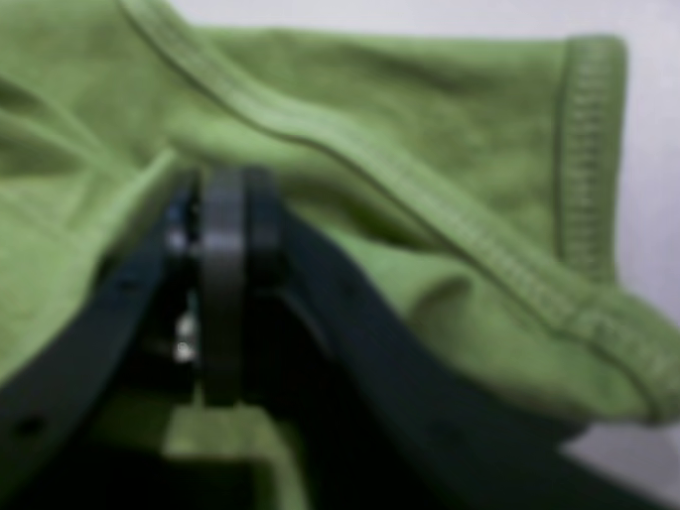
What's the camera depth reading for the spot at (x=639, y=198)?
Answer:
Around 4.3 inches
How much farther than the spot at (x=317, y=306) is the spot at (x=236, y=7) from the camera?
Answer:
Around 1.8 inches
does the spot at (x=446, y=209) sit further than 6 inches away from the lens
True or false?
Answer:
False
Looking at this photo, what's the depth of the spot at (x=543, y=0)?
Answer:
Around 4.5 inches
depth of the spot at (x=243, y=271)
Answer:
Around 3.5 inches
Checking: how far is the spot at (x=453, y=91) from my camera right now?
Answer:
Around 4.4 inches
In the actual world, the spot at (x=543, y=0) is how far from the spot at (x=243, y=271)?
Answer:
Around 3.1 inches
